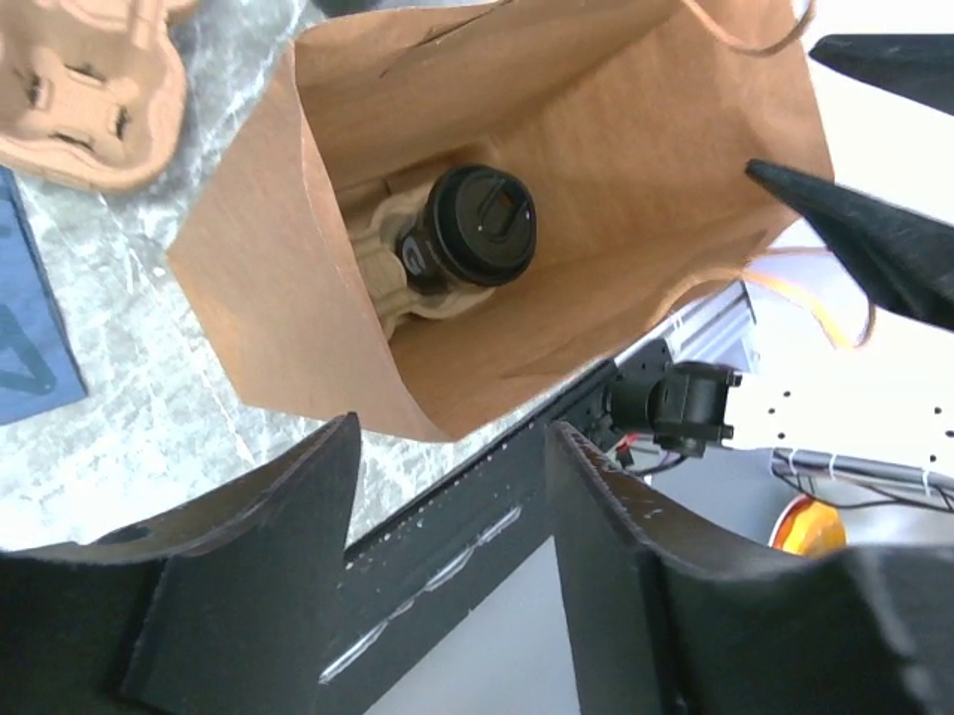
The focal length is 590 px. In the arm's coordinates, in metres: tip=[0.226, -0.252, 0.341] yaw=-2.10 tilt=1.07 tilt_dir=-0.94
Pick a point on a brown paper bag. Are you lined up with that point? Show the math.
Brown paper bag: pixel (631, 119)
Where the gripper would land if lowered straight down: (201, 403)
Gap right in the picture ≈ 0.209 m
Gap up in the picture ≈ 0.186 m
Picture right, in the arm's axes = (cos(yaw), sin(yaw)) = (cos(-2.10), sin(-2.10)) = (-0.505, -0.863)
Picture up, in the arm's axes = (-sin(yaw), cos(yaw)) = (0.863, -0.505)
Move = gap right × picture right + gap up × picture up = 0.209 × (-0.505, -0.863) + 0.186 × (0.863, -0.505) = (0.055, -0.274) m
New position = tip + move = (0.226, -0.252) + (0.055, -0.274) = (0.281, -0.526) m
Length of the move = √(0.055² + (-0.274)²) = 0.279 m
Lined up (within 0.02 m)? 0.279 ≥ 0.02, so no
